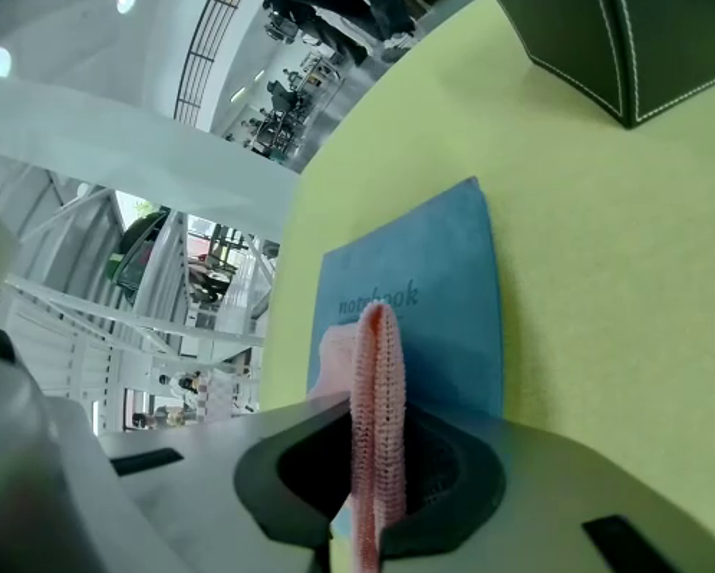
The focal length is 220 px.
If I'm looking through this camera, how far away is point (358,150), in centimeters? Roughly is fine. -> 22 centimeters
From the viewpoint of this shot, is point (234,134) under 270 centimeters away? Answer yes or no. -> no
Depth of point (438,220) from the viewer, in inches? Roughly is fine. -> 4 inches
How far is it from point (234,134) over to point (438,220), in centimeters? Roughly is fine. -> 585 centimeters
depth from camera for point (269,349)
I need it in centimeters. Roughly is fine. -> 30 centimeters
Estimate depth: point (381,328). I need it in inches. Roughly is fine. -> 4 inches
